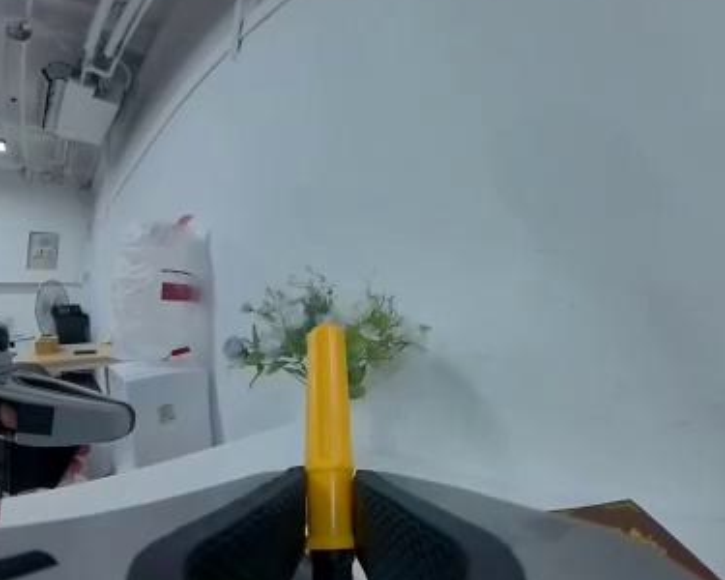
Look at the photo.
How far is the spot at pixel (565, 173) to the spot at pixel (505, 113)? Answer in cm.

14.5

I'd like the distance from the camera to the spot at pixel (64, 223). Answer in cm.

329.0

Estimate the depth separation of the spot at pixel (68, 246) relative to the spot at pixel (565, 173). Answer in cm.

292.6

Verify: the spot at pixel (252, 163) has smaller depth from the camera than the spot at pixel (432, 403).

No

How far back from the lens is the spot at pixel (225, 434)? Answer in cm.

85.8

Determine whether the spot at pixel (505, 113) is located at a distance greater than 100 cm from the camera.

No

